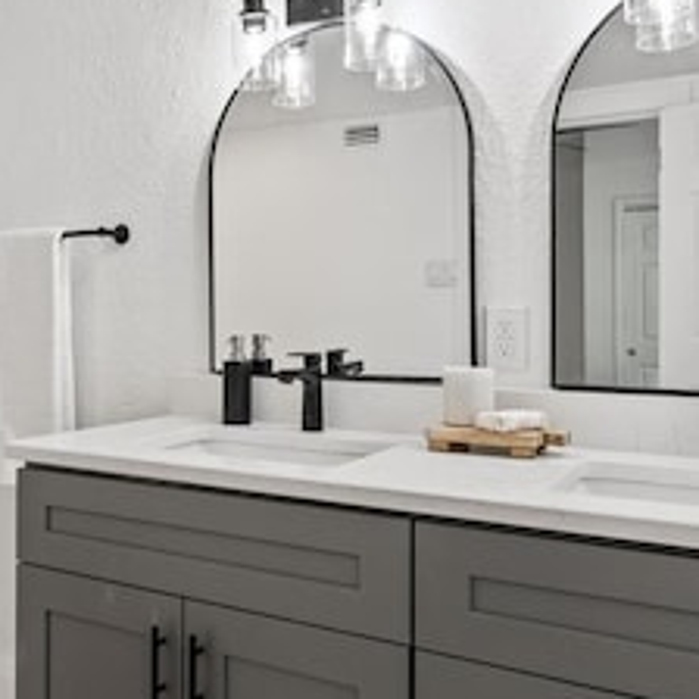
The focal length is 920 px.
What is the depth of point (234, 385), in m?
2.205
